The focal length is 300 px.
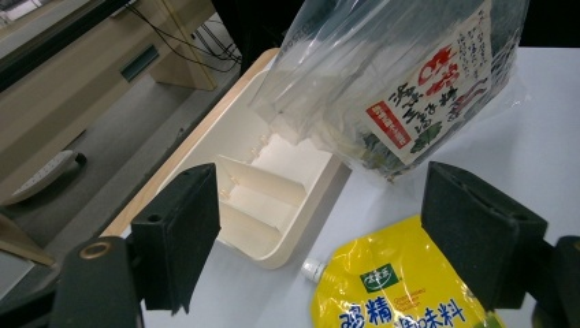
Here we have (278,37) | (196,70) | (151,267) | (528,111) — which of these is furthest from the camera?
(196,70)

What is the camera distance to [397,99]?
198 mm

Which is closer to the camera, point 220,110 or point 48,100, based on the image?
point 220,110

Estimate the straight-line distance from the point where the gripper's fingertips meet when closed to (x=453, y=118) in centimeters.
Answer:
19.4

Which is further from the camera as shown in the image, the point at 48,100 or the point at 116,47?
the point at 116,47

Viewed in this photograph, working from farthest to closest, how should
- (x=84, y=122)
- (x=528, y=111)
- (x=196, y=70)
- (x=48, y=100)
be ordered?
(x=196, y=70) → (x=84, y=122) → (x=48, y=100) → (x=528, y=111)

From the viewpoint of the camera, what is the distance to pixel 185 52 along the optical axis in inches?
61.51

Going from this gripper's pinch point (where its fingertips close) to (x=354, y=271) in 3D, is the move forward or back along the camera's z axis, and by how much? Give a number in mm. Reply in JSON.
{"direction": "forward", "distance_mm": 178}

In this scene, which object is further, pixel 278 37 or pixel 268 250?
pixel 278 37

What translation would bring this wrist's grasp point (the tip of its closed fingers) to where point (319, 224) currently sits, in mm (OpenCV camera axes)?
(24, 62, 229)

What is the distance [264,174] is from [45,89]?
1.234 meters

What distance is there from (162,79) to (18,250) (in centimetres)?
121.1

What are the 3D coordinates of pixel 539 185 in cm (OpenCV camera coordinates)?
(25.4, 2.1, 30.0)

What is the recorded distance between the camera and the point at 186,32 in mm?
1489

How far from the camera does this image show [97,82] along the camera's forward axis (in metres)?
1.260

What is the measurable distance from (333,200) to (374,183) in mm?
52

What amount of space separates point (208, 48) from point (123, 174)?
891 millimetres

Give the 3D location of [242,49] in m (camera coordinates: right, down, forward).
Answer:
(-0.230, -0.551, 1.427)

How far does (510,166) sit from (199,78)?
167.8cm

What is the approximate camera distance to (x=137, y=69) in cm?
137.6

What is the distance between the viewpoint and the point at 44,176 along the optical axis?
59.26 inches

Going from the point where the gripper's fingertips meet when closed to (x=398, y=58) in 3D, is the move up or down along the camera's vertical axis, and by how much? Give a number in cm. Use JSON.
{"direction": "up", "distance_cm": 7.1}

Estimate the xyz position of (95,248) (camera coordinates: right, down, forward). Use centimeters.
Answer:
(-4.1, 1.7, 6.1)

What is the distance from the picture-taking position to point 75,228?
1368 millimetres

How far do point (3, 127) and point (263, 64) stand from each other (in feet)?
3.484

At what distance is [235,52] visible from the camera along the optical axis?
180.0 centimetres

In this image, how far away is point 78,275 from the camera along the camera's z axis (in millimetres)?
54
